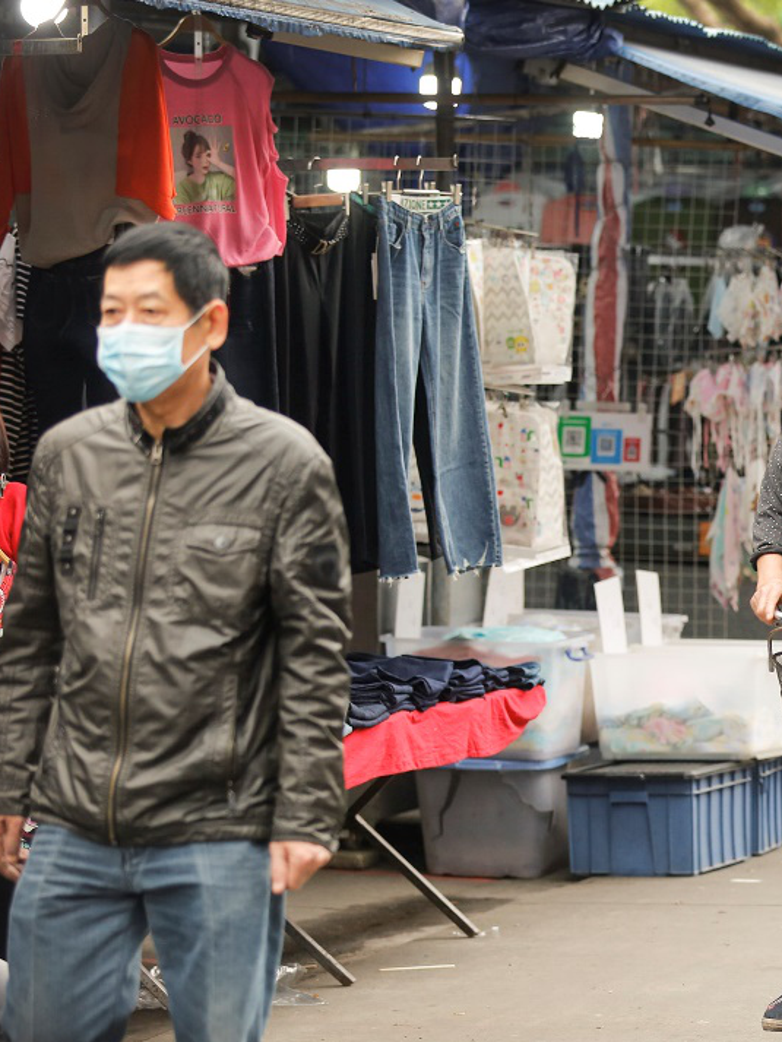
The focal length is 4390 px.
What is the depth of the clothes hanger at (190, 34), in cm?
1514.8
